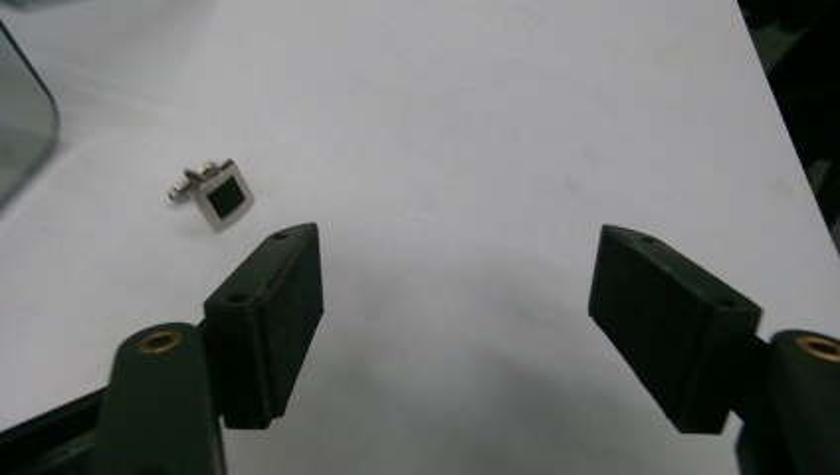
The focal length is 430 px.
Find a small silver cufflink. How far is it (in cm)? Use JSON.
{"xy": [214, 183], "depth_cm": 12.1}
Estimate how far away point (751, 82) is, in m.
0.218
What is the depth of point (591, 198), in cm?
15.8
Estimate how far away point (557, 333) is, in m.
0.127
